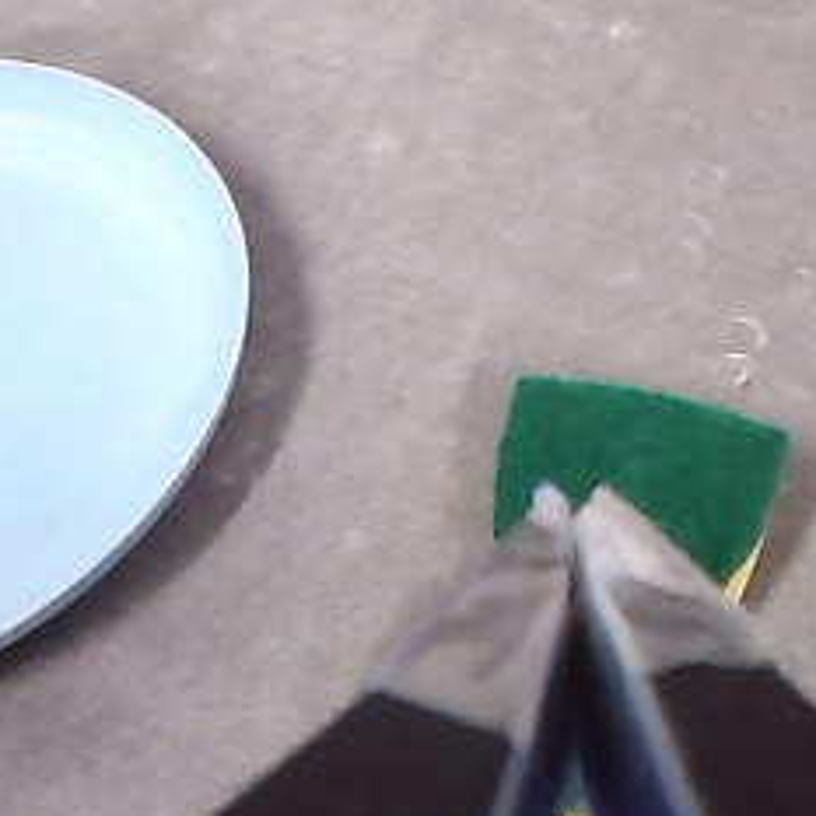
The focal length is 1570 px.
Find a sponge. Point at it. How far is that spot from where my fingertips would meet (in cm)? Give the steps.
Where the fingertips would meet: pixel (576, 544), depth ~ 13.4 cm
Sponge: pixel (695, 464), depth ~ 36.4 cm
Ahead = object depth - fingertip depth = 36.4 - 13.4 = 23.0 cm
Right of the fingertips ~ 2.7 cm
Down from the fingertips ~ 2.6 cm
Distance = sqrt(ahead**2 + right**2 + down**2) = sqrt(23.0**2 + 2.7**2 + 2.6**2) = 23.3 cm
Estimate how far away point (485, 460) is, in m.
0.41
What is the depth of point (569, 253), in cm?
44.6
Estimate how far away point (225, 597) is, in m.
0.39
